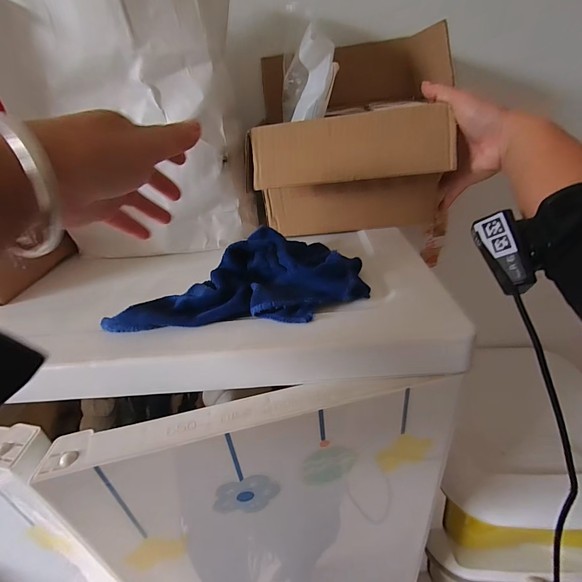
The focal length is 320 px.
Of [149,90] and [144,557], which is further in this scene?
[149,90]

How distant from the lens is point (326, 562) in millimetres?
594

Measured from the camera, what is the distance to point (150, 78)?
0.346 meters

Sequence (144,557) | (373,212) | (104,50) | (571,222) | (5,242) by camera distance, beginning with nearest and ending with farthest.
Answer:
(5,242) < (571,222) < (144,557) < (104,50) < (373,212)

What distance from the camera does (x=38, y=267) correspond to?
43.4 centimetres

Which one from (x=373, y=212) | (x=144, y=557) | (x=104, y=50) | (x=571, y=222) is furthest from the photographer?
(x=373, y=212)

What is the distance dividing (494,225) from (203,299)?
26.8 cm

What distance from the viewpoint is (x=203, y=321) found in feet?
0.938

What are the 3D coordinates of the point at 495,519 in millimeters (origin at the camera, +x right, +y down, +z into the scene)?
(283, 317, 451)

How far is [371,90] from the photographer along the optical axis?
0.470 m

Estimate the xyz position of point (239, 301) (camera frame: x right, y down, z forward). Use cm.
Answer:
(-4.7, 0.9, 29.4)

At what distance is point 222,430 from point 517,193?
331 mm

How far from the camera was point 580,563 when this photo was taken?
1.547 ft

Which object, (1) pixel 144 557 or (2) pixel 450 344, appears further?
(1) pixel 144 557

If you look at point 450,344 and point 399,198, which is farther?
point 399,198

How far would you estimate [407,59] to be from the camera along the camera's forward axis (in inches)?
16.99

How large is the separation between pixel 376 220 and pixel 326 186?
0.081m

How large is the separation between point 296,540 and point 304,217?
1.941 ft

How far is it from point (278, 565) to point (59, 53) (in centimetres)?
82.3

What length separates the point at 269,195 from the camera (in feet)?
1.408

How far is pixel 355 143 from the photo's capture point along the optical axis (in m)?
0.358

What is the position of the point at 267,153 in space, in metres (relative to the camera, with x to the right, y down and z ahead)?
(-0.027, -0.160, 0.377)

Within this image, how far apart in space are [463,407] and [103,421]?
541 millimetres
